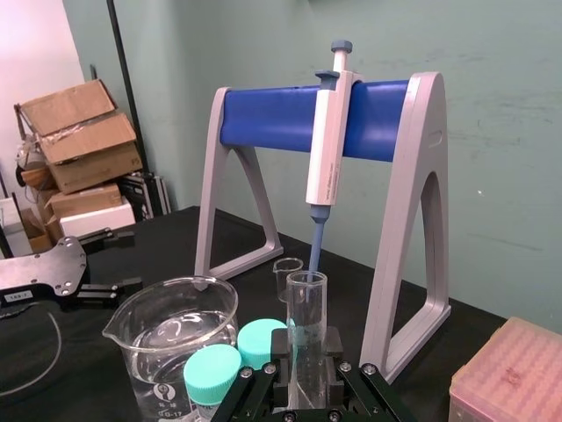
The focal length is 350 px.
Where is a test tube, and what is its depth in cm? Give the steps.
Position in the image: (313, 386)
Opposite edges: (288, 339), (324, 339)
Span in the image = 324 - 288 = 36 px
Actual span ~ 1.6 cm
Depth = focal length * actual span / span in the image = 350 * 1.6 / 36 = 15.6 cm
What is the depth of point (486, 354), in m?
0.28
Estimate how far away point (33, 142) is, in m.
1.55
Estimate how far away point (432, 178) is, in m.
0.31
